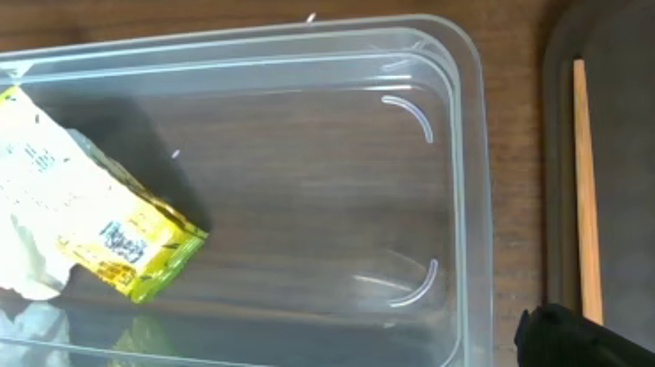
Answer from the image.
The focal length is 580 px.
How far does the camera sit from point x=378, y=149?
11.2 in

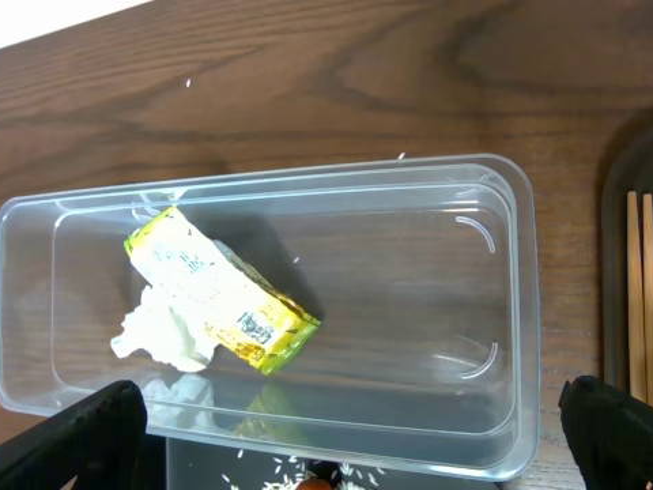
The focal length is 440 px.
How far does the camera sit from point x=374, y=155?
11.8 in

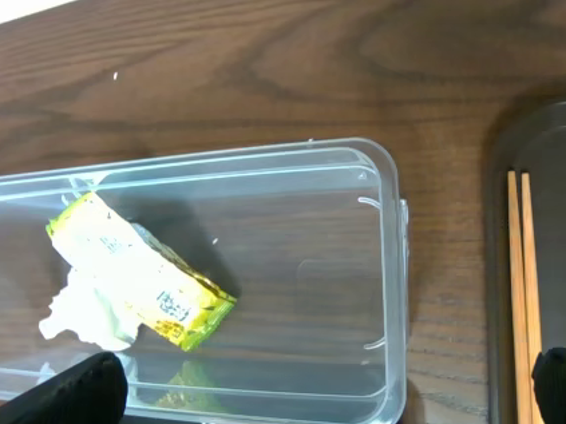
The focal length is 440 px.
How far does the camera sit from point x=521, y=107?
10.0 in

